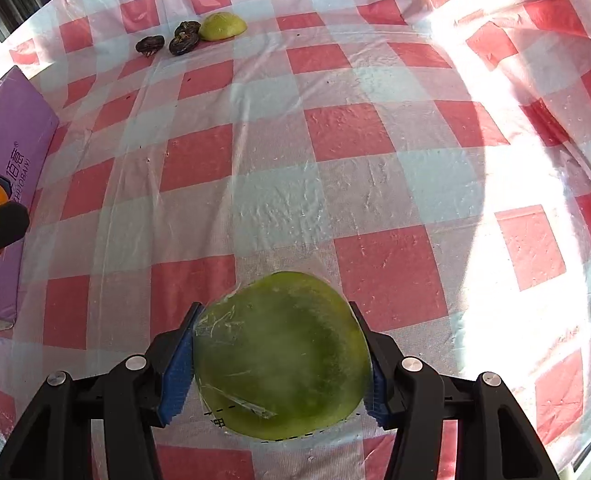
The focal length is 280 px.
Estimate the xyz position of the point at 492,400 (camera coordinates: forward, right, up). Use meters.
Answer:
(0.056, 0.057, -0.045)

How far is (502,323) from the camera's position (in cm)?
12.8

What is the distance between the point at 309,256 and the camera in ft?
0.512

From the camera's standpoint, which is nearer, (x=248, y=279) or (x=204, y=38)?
(x=248, y=279)

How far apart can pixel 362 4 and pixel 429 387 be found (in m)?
0.427

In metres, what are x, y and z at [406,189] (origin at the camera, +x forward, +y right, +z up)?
(0.168, 0.070, 0.031)

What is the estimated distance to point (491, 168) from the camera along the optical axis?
0.170 m

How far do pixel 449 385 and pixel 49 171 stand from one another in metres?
0.378

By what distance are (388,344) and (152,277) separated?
0.140m

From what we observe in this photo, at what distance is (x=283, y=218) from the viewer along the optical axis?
16.7cm

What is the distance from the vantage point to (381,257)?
152 millimetres

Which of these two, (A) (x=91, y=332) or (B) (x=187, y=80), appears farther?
(B) (x=187, y=80)

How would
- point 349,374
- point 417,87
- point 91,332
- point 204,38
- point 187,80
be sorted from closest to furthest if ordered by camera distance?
point 349,374, point 91,332, point 417,87, point 187,80, point 204,38

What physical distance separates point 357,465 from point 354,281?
0.326ft

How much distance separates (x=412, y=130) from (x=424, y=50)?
0.148 metres

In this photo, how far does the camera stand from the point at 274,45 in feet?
0.845

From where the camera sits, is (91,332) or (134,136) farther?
(134,136)

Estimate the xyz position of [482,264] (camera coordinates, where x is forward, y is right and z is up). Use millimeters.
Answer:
(144, 113, -15)

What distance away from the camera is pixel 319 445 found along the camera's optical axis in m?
0.114

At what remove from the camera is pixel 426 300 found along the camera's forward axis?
14.0 centimetres

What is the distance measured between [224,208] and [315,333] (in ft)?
0.377

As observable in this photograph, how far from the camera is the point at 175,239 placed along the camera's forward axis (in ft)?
0.552

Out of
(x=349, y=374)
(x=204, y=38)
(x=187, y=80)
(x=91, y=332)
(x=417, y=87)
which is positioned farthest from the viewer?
(x=204, y=38)
